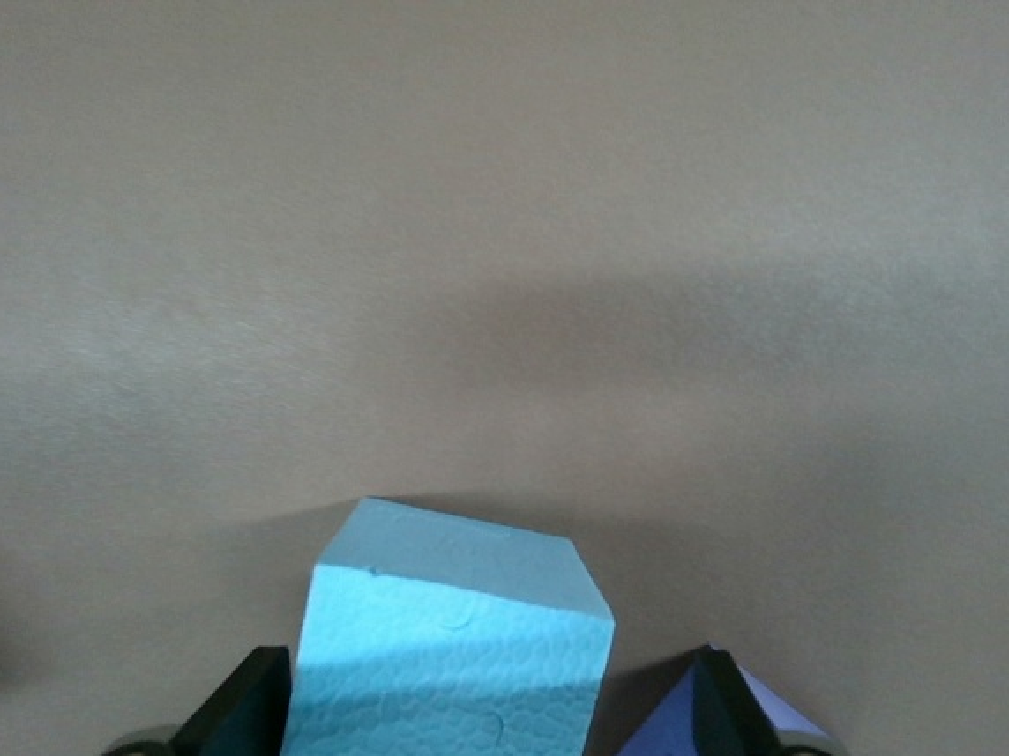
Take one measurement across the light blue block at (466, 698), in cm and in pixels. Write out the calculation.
Physical span: about 5.8 cm
Edge pixels: (297, 667), (588, 722)
Apparent span = sqrt((588 - 297)^2 + (722 - 667)^2) = 296 px
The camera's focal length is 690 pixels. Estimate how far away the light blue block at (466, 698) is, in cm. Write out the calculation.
Depth = focal length * physical span / apparent span = 690 * 5.8 / 296 = 13.5 cm
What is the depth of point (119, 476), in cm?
18.3
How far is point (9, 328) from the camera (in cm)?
17.6
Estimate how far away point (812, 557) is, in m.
0.20
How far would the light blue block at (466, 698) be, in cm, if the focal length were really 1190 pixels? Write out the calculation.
Depth = focal length * physical span / apparent span = 1190 * 5.8 / 296 = 23.3 cm
